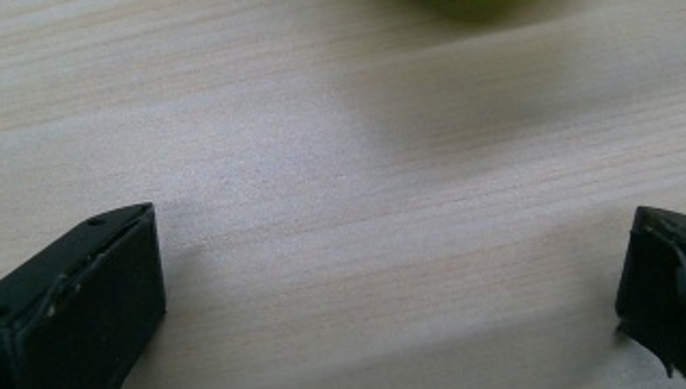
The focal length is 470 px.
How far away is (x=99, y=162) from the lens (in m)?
0.109

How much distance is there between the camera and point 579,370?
0.301 ft

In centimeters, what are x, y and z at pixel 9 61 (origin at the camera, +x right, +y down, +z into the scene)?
(-8.5, -3.4, 11.9)

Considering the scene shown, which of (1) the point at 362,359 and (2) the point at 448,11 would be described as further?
(2) the point at 448,11

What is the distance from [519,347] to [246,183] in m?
0.068

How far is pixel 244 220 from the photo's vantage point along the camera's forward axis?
104mm

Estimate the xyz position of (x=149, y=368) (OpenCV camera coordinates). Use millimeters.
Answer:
(-39, 35, 94)

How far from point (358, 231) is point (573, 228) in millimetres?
47

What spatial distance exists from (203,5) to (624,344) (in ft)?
0.420

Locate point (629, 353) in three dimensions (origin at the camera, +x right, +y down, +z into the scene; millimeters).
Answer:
(58, 32, 93)

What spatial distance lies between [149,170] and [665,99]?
0.408 feet

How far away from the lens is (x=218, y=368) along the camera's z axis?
3.66 inches

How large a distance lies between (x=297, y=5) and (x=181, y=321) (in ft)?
0.275

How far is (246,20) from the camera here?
0.402 ft

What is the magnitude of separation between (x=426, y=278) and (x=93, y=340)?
62 mm

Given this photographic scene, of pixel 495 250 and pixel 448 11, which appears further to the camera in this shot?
pixel 448 11

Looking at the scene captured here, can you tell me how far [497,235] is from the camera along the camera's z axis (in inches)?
3.99

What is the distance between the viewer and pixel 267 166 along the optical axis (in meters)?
0.108

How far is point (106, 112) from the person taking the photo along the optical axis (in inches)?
4.47

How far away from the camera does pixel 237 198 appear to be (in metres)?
0.105
